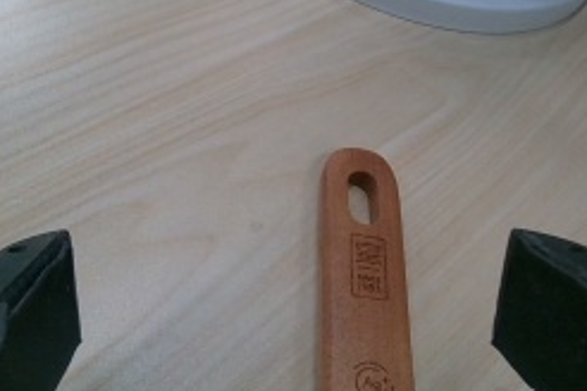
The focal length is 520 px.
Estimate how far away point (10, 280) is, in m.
0.075
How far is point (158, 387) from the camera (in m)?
0.132
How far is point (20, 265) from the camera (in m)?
0.080
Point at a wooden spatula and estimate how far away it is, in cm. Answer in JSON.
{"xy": [366, 332], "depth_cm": 14.0}
